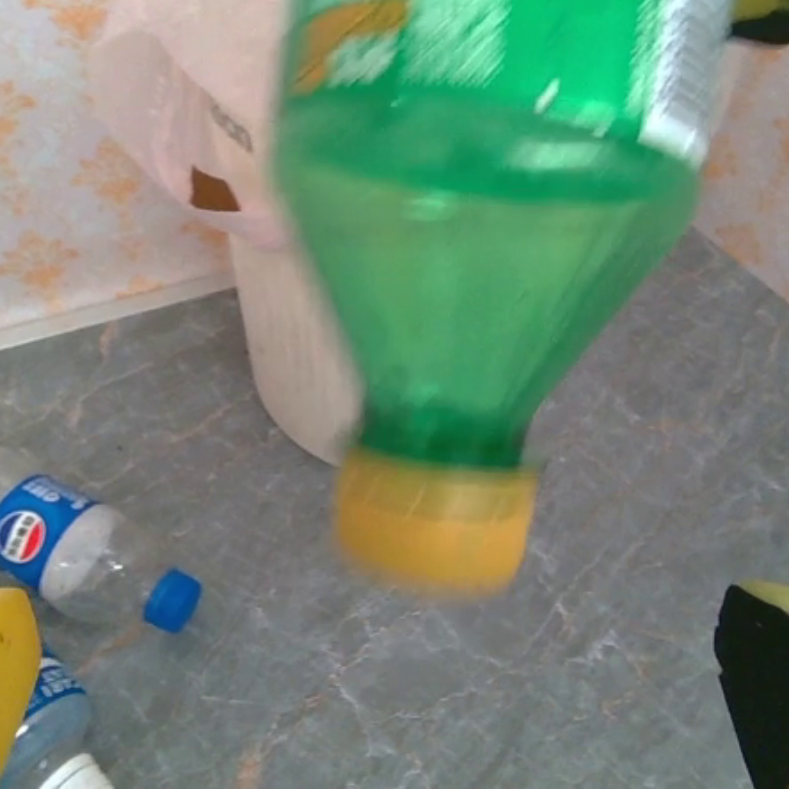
Toward which side of the frame must the green bottle near 494,114 be moved to get to the blue cap near 175,597? Say left or right. Answer: left
would the gripper's fingertips end up beyond the blue cap near 175,597 after going 10 centimeters forward? Reply YES or NO. Answer: NO
If the robot picked up the green bottle near 494,114, which way would it have to carry it in the image to reach the blue cap near 175,597, down or up? Answer: down
Is the blue cap near 175,597 supposed to come closer to the camera or go farther from the camera to get to the green bottle near 494,114? Answer: closer
